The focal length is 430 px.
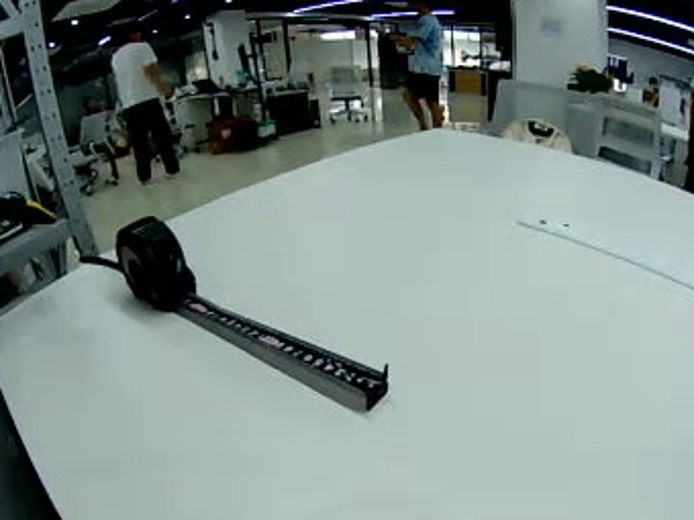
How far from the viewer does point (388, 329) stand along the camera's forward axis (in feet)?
1.160

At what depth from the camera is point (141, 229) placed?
1.259 feet

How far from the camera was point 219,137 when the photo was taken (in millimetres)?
4638

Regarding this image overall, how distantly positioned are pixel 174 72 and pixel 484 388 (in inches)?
263.10

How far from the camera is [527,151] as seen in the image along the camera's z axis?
3.186ft

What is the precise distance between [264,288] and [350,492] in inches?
9.80

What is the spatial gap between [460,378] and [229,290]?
0.247 m

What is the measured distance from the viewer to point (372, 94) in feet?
18.667

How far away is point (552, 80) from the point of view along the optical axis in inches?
193.19

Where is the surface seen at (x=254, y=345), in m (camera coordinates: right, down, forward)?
(-0.073, 0.066, 0.327)

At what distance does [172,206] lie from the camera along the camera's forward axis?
3.205 meters

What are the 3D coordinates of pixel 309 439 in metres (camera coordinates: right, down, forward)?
(-0.023, 0.112, 0.252)

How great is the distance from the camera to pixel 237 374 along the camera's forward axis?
12.25 inches

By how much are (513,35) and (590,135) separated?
4.620 m

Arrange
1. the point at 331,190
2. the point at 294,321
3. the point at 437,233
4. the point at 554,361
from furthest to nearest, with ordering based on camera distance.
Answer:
the point at 331,190, the point at 437,233, the point at 294,321, the point at 554,361

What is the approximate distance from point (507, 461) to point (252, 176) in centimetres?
367.5

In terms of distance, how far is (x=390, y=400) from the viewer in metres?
0.280

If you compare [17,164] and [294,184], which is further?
[17,164]

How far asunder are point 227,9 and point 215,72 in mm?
1131

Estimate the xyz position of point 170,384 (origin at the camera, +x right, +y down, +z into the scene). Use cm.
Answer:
(-13.7, 9.2, 30.4)

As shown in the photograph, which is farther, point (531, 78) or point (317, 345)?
point (531, 78)

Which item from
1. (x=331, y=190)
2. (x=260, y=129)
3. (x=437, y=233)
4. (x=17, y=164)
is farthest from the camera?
(x=260, y=129)

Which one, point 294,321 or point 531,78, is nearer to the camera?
point 294,321
